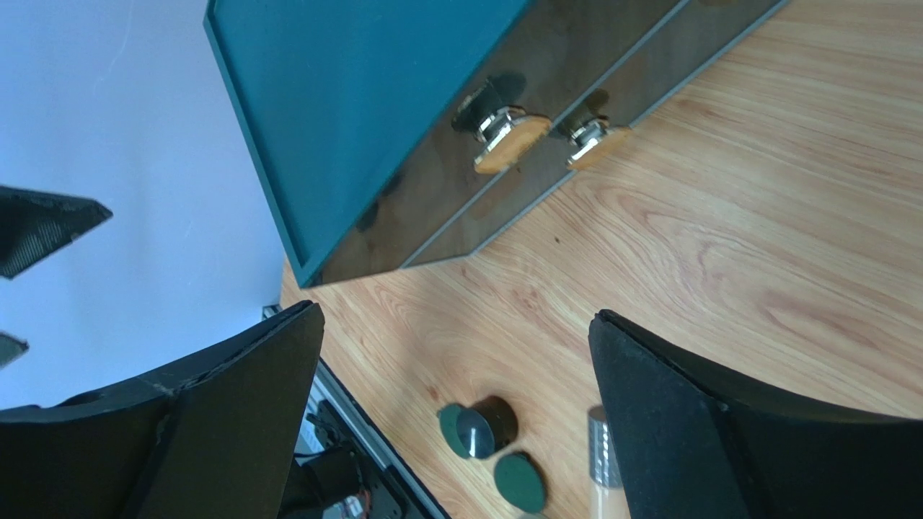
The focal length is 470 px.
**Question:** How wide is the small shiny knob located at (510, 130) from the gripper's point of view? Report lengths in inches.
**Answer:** About 1.2 in across.

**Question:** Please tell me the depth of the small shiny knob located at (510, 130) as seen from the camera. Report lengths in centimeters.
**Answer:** Approximately 19.8 cm.

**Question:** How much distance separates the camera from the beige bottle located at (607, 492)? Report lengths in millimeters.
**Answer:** 309 mm.

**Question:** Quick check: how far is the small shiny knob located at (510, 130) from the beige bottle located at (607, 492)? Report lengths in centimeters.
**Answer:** About 25.2 cm, straight-line.

